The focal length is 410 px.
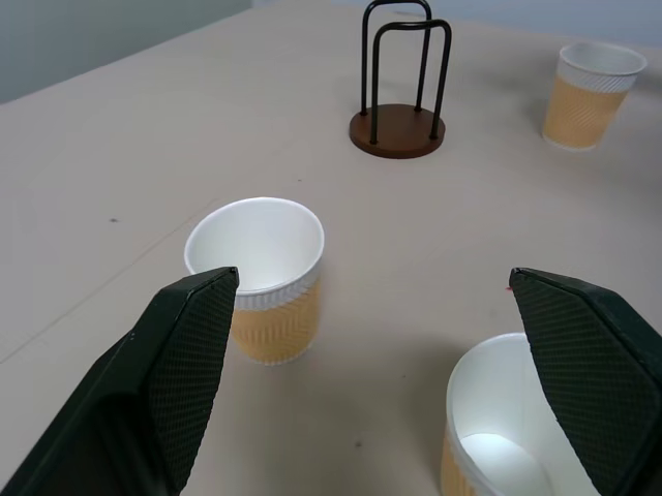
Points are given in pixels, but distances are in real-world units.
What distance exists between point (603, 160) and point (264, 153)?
339mm

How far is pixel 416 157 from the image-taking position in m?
0.414

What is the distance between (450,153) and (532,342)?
0.351 meters

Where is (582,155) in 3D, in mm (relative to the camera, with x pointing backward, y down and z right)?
(-402, -94, 251)

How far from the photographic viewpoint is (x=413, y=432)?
0.226 metres

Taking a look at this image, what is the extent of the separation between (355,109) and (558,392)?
45.4 centimetres

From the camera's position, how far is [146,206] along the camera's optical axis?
0.385 metres

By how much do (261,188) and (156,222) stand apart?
10.0 centimetres

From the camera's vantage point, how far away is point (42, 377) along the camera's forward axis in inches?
10.33

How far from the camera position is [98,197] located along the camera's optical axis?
399 millimetres

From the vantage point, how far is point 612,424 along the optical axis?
0.067 meters

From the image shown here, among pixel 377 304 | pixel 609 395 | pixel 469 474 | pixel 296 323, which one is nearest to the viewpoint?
pixel 609 395

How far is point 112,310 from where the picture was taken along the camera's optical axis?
0.299 m

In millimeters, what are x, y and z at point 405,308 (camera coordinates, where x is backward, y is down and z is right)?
(-285, 41, 52)

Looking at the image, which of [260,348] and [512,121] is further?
[512,121]

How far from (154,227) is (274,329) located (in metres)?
0.197

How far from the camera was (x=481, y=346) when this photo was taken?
162 millimetres

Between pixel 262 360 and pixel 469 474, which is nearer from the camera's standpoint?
pixel 469 474

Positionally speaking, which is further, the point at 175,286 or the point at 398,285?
the point at 398,285

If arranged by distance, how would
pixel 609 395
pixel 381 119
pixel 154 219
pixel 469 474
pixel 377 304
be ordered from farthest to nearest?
pixel 381 119
pixel 154 219
pixel 377 304
pixel 469 474
pixel 609 395

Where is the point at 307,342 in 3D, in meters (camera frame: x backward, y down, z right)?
(-0.262, 0.059, -0.015)

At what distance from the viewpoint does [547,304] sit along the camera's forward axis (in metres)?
0.087

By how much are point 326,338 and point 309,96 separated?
35.5 centimetres
